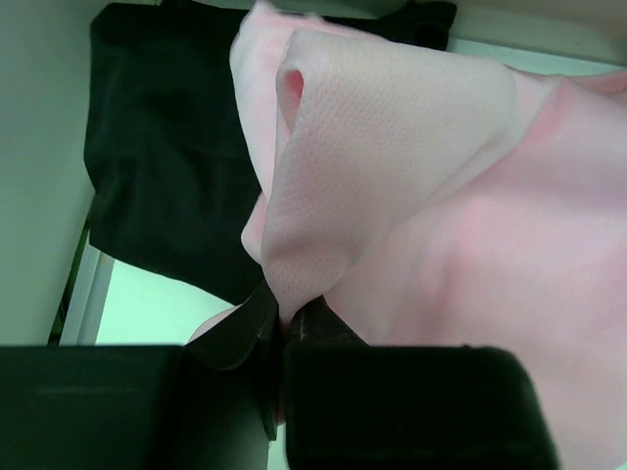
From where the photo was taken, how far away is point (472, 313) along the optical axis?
0.669 feet

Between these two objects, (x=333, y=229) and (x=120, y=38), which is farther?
(x=120, y=38)

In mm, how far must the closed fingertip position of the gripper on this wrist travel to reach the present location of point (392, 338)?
82

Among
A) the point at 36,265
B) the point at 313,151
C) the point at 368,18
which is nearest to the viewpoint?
the point at 313,151

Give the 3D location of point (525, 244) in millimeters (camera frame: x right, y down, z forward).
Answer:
(115, 3, 200)

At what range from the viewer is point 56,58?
30.4 centimetres

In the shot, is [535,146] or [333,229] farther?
[535,146]

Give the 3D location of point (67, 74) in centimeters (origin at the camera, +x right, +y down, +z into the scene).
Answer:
(-19.9, -13.7, 31.7)

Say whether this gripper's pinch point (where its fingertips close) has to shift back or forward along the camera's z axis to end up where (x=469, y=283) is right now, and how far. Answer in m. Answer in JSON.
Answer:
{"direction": "forward", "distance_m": 0.056}

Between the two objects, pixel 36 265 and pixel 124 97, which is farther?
pixel 36 265

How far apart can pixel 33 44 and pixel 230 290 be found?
0.786ft

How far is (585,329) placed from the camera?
0.619 ft

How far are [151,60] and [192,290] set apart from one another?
16.7 cm

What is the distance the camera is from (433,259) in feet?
0.685

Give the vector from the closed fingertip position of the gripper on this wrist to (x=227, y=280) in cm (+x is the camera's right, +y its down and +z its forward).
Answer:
(-4.6, 1.1, 10.5)

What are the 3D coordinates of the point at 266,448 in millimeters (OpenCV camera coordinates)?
(-8, 41, 74)

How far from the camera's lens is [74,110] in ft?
1.099

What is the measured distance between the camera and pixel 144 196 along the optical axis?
26.2 centimetres

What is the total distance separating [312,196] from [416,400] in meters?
0.074

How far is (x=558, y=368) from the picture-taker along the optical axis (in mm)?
191

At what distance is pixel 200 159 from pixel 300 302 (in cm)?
17.9

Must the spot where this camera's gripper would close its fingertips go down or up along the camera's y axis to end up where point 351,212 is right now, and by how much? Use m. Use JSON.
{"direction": "up", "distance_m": 0.024}

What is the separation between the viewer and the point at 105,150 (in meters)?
0.270

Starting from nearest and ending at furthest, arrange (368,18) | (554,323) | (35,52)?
(554,323)
(368,18)
(35,52)

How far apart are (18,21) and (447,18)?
292 millimetres

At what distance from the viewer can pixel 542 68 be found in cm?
21.7

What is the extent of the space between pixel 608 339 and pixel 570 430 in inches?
1.90
